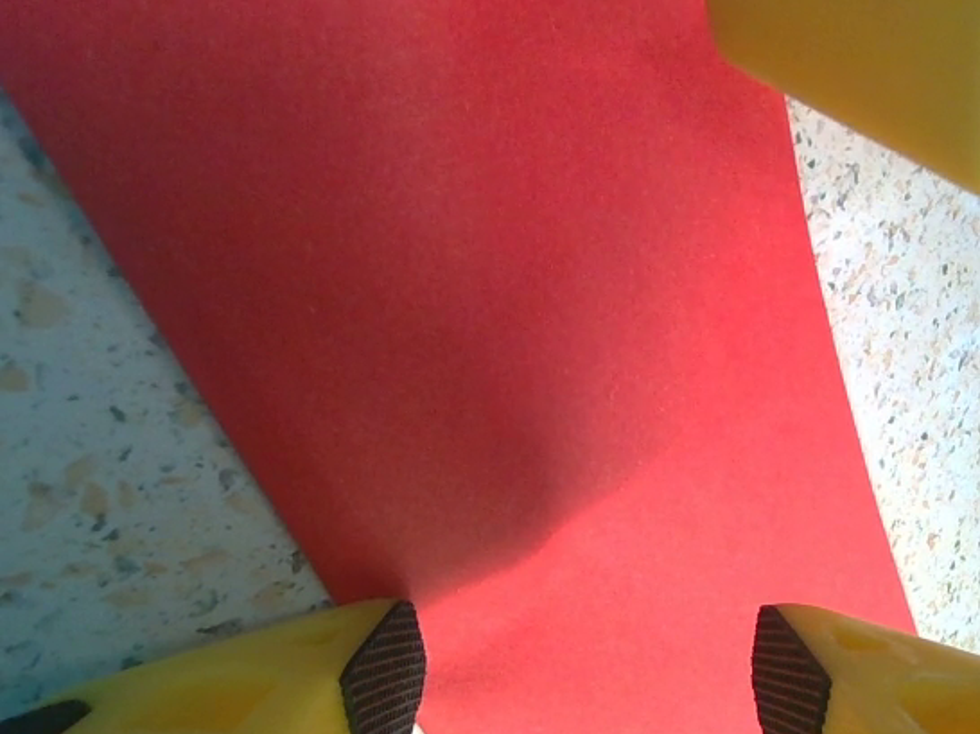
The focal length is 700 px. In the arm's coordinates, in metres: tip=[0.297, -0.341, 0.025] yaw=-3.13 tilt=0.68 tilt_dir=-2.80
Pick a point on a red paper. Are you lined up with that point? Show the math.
Red paper: pixel (453, 214)
Going straight down, the gripper lands at: (524, 586)
Gap right in the image ~ -0.009 m
Gap up in the image ~ 0.054 m
Image right, in the arm's axes = (cos(yaw), sin(yaw)) = (cos(-3.13), sin(-3.13)) = (-1.000, -0.012)
Image up, in the arm's axes = (-sin(yaw), cos(yaw)) = (0.012, -1.000)
Move = gap right * image right + gap up * image up = -0.009 * (-1.000, -0.012) + 0.054 * (0.012, -1.000) = (0.010, -0.054) m
Target = tip + move = (0.297, -0.341) + (0.010, -0.054) = (0.307, -0.395) m
Length of the move = sqrt(0.010**2 + (-0.054)**2) = 0.055 m
Lined up (within 0.02 m)? 0.055 >= 0.02, so no
